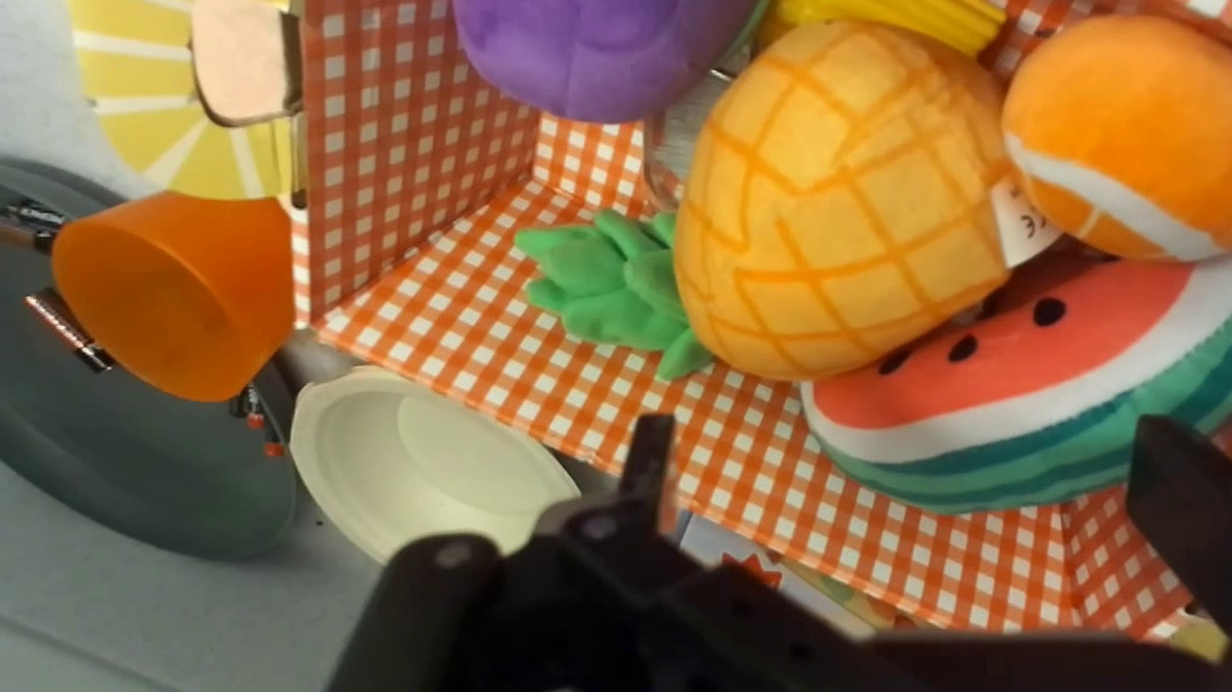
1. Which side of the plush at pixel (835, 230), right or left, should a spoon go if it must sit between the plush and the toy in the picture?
right
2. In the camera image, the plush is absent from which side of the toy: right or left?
right
